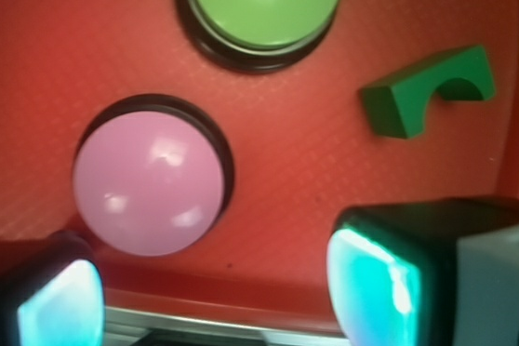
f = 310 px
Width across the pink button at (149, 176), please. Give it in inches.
2.8 inches wide.

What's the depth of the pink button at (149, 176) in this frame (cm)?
Estimated at 14.2 centimeters.

